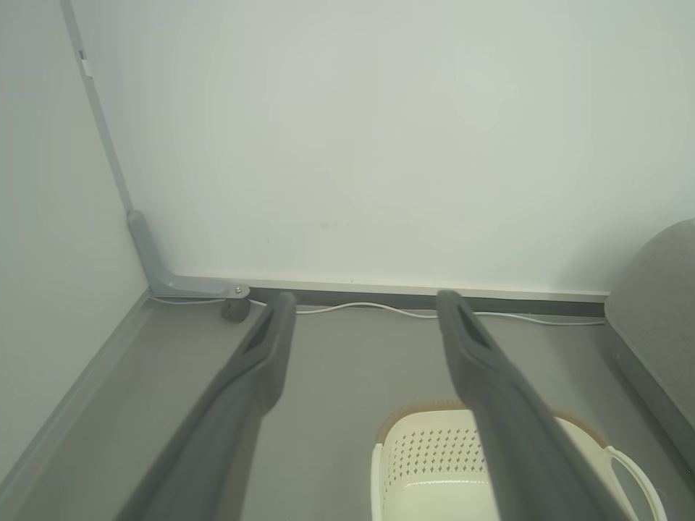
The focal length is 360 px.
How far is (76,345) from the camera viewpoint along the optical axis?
600 mm

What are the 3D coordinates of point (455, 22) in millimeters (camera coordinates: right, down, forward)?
(171, -377, 551)

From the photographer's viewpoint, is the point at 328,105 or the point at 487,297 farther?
the point at 487,297

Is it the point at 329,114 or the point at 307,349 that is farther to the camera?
the point at 307,349

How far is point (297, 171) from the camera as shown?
70.3 centimetres

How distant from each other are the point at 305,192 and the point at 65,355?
1.619 feet

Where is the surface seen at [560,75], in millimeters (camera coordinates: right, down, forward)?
(363, -317, 578)

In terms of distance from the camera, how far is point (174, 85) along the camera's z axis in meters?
0.625

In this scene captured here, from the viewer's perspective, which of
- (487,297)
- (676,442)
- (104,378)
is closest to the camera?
(676,442)

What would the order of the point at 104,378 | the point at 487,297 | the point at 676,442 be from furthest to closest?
the point at 487,297 > the point at 104,378 > the point at 676,442

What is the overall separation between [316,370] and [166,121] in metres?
0.544

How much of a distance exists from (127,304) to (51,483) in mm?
324

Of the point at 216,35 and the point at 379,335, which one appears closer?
the point at 216,35

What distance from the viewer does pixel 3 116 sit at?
18.06 inches

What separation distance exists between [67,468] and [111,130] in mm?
575

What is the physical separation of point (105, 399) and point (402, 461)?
0.547m

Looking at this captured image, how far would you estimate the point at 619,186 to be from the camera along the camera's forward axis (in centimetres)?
67.7

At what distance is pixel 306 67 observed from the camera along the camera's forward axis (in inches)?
23.65

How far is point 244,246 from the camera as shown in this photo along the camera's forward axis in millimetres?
809

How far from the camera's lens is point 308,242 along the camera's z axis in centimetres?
79.3

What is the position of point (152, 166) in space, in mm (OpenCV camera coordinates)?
(-375, -182, 708)

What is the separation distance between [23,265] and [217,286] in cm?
36.2

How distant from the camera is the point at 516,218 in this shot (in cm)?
73.2
